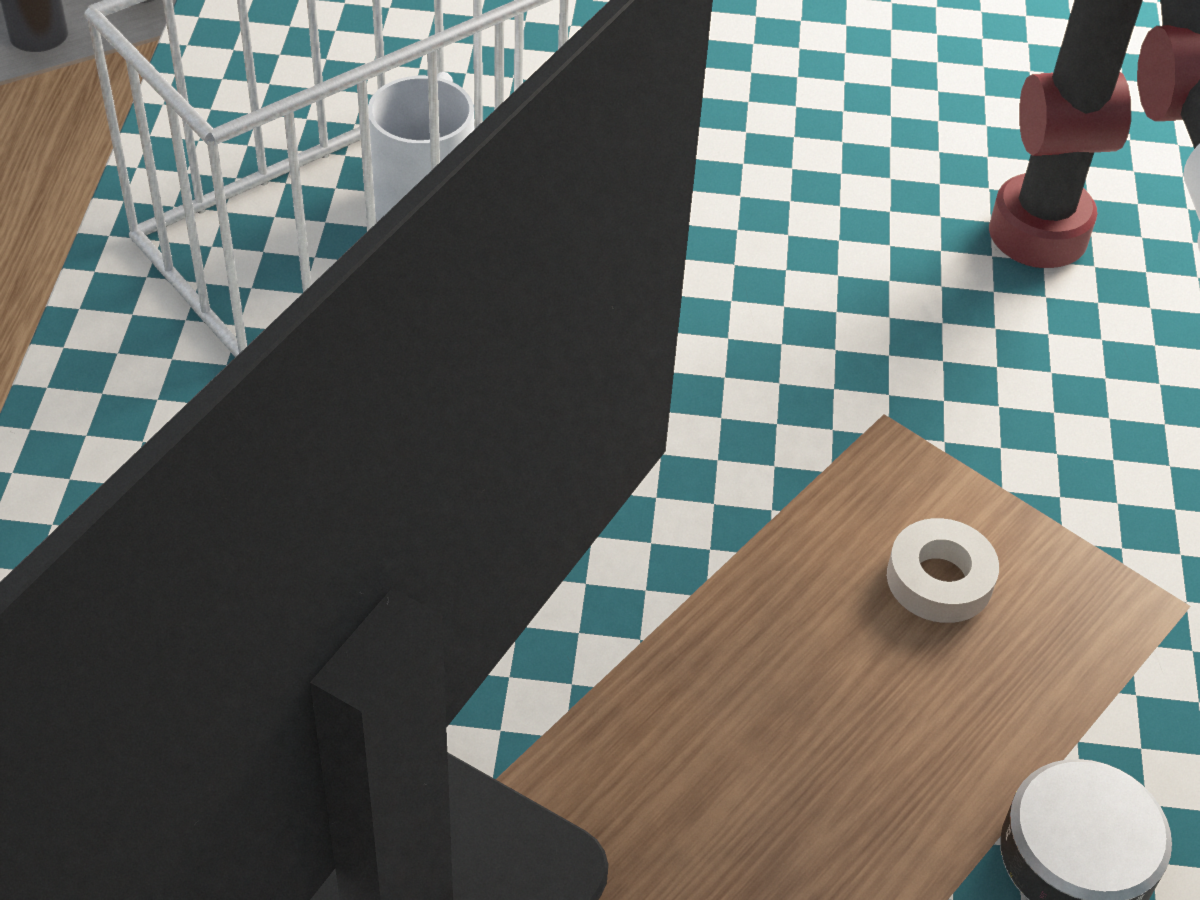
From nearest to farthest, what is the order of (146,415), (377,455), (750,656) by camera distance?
(377,455)
(750,656)
(146,415)

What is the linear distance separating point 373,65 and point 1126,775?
0.597 m

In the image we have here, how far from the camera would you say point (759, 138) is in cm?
139.7

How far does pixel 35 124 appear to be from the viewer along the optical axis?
2.650 m

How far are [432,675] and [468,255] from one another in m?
0.187

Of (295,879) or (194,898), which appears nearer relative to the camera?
(194,898)

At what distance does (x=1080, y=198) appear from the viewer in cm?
131.4

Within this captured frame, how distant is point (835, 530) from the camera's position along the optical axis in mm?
1155

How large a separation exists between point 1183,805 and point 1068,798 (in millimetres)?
85

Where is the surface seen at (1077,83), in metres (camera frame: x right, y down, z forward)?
(0.309, -0.237, 1.211)

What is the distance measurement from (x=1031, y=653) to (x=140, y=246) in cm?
65.1

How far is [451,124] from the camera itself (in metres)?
1.307

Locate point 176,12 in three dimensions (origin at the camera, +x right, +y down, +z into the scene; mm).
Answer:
(-332, -343, 1467)

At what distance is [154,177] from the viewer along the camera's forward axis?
120.2 centimetres

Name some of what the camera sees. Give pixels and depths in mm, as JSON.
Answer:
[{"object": "can", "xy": [1084, 835], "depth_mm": 983}]

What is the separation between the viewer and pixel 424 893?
2.950 feet

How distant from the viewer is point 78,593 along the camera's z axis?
561 millimetres

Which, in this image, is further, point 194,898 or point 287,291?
point 287,291
